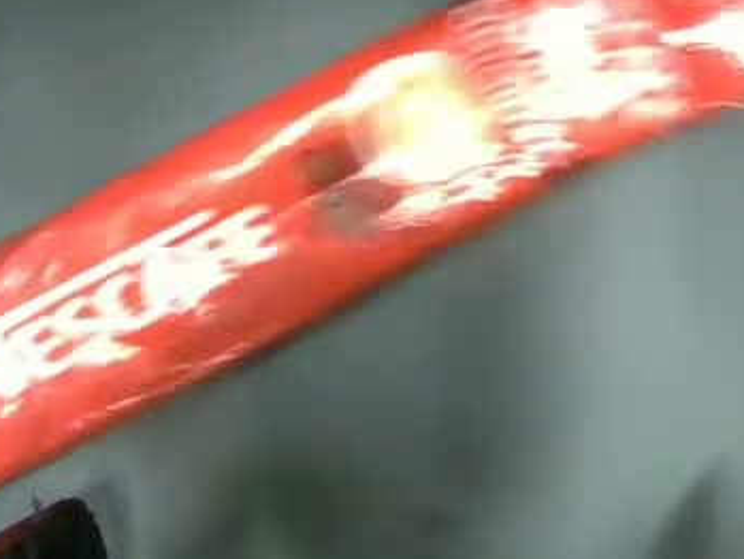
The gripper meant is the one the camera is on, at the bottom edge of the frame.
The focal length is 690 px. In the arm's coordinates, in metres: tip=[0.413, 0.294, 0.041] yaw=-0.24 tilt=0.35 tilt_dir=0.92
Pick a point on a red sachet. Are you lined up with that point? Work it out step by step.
Red sachet: pixel (280, 227)
Where the gripper would land: (427, 482)
Gap right in the picture: about -0.021 m
Gap up in the picture: about 0.042 m
Picture right, in the arm's axes = (cos(yaw), sin(yaw)) = (cos(-0.24), sin(-0.24)) = (0.971, -0.238)
Picture up, in the arm's axes = (-sin(yaw), cos(yaw)) = (0.238, 0.971)
Move = gap right * picture right + gap up * picture up = -0.021 * (0.971, -0.238) + 0.042 * (0.238, 0.971) = (-0.010, 0.046) m
Goal = tip + move = (0.413, 0.294) + (-0.010, 0.046) = (0.403, 0.340) m
Distance to move = sqrt((-0.010)^2 + 0.046^2) = 0.047 m
Lined up (within 0.02 m)? 0.047 >= 0.02, so no
